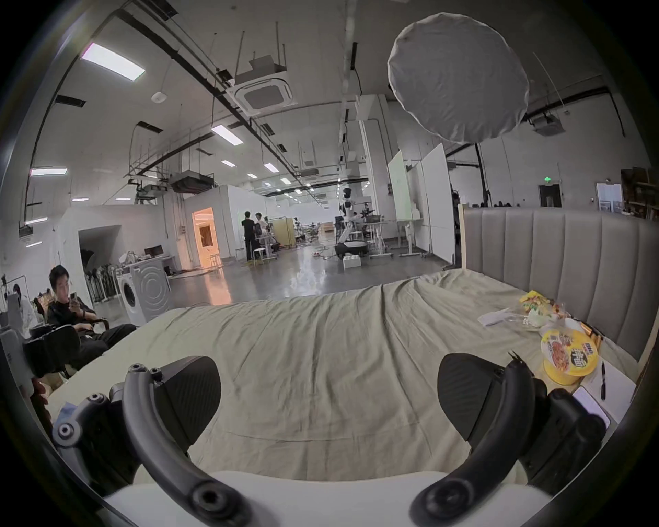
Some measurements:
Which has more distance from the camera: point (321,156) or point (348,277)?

point (321,156)

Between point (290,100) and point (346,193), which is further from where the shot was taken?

point (346,193)

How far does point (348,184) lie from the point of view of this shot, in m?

about 7.35 m

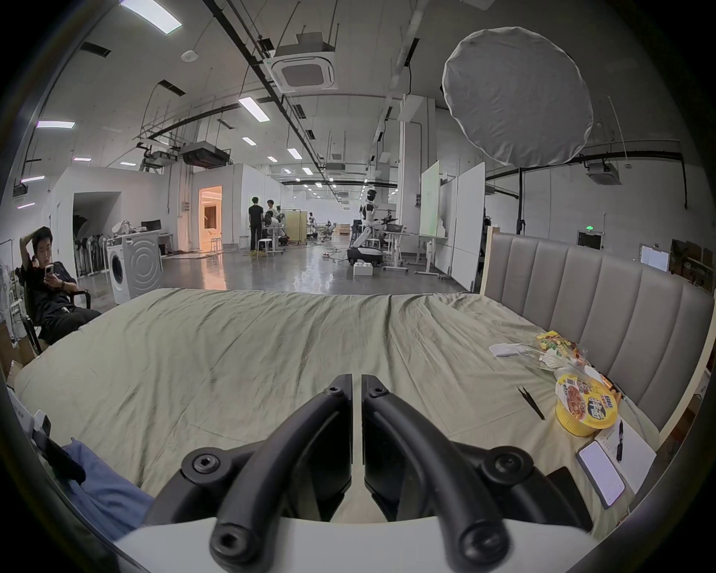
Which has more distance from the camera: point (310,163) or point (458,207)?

point (310,163)

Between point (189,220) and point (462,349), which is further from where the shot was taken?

point (189,220)

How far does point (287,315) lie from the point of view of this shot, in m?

about 0.73 m

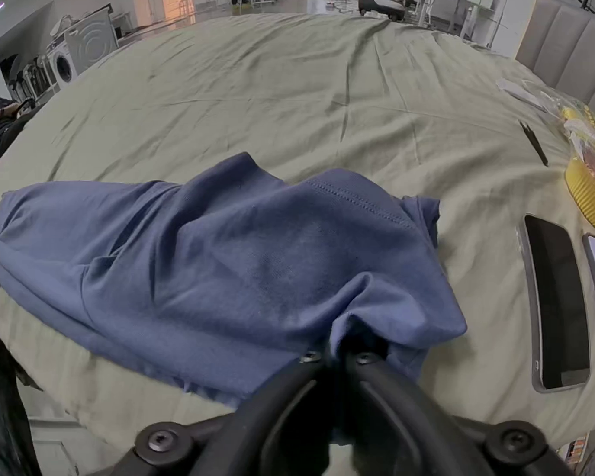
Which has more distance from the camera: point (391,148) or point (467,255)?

point (391,148)

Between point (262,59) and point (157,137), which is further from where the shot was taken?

point (262,59)

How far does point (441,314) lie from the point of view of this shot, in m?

about 0.11 m

